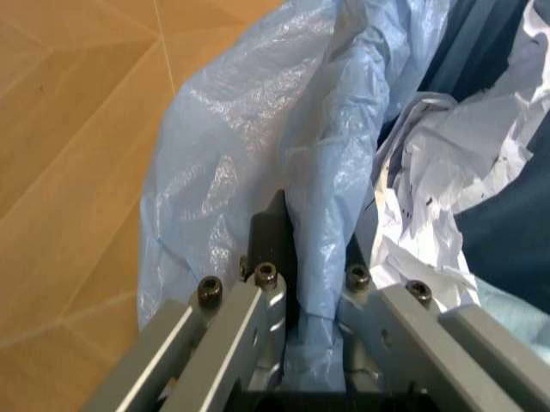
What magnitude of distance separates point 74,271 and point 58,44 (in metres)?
0.364

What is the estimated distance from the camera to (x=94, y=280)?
385 mm

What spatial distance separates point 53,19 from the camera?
554mm

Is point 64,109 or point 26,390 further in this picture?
point 64,109

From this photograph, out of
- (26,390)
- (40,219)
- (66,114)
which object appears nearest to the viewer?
(26,390)

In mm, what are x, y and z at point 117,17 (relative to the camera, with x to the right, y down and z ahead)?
(-328, -303, 586)

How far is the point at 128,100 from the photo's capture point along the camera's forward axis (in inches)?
20.04

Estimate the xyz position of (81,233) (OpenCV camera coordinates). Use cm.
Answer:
(-27.9, 2.8, 40.5)

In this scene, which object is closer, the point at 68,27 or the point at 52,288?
the point at 52,288

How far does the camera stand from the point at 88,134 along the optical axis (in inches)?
18.48

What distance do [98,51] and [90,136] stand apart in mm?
162

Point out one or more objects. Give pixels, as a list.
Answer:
- trash bin (509, 232)
- crumpled paper (447, 162)

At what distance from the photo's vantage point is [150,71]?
1.785ft

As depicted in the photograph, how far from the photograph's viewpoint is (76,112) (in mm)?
482

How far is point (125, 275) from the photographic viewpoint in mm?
393

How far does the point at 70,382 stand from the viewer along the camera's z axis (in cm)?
33.7

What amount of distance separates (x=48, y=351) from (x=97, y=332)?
0.055 metres

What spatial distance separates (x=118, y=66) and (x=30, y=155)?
19.3cm
